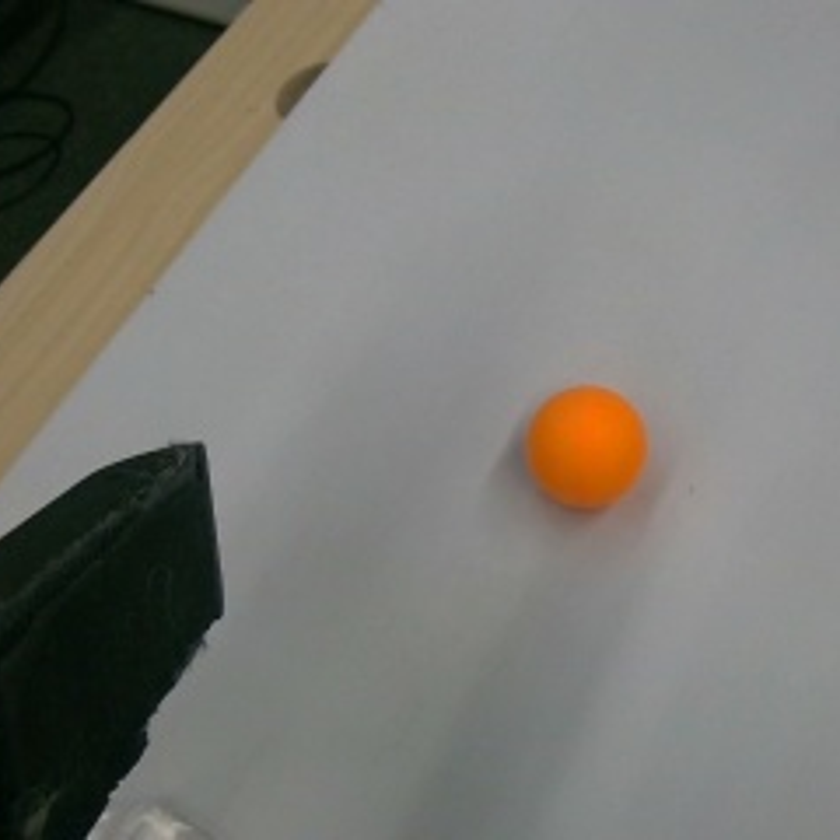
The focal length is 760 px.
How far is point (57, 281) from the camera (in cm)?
38.5
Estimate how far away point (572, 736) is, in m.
0.24
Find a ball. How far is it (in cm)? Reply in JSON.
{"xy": [586, 449], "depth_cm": 24.4}
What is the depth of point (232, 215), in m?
0.36
